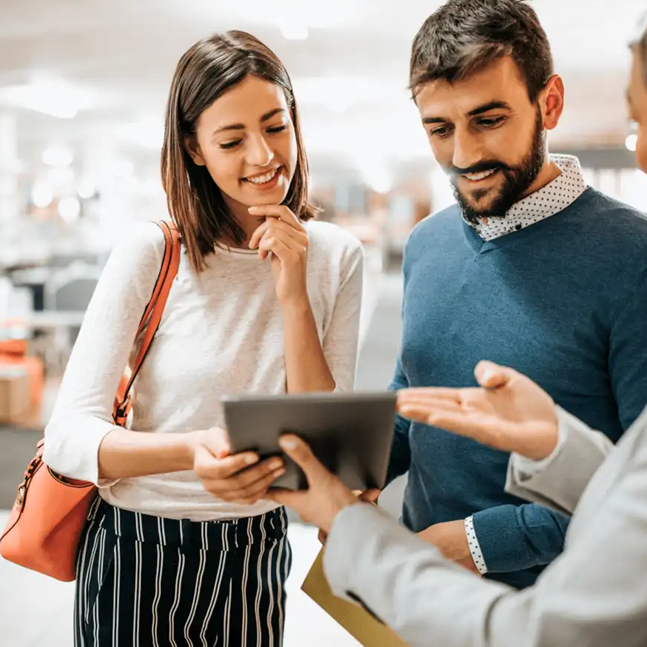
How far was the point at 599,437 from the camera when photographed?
929 millimetres

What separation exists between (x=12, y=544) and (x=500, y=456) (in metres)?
0.93

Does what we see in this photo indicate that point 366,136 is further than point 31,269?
Yes

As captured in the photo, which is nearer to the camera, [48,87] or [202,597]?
[202,597]

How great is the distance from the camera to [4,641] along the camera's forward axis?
291 cm

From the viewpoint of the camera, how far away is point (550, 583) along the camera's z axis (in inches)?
27.4

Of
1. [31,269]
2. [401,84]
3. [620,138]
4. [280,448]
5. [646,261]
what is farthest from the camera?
[620,138]

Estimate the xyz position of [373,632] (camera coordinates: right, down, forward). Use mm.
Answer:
(89, 549, 1288)

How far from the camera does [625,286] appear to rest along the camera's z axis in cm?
117

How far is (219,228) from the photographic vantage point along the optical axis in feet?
4.65

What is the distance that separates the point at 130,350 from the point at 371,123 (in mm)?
11547

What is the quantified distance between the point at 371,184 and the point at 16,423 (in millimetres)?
27108

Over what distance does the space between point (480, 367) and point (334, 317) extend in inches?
22.6

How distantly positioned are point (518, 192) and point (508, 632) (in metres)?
0.81

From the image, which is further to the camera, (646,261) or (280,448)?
(646,261)

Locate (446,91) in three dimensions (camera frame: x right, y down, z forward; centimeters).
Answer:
(21, -40, 124)

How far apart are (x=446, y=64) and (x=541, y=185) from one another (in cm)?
28

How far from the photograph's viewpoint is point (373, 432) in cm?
94

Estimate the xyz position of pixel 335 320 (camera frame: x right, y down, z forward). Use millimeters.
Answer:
(24, -5, 1437)

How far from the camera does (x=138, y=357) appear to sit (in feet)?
4.33

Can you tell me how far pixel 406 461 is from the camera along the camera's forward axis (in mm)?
1551

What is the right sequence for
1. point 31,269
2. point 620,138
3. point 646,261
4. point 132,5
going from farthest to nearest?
1. point 620,138
2. point 31,269
3. point 132,5
4. point 646,261

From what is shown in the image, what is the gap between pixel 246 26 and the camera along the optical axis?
571cm
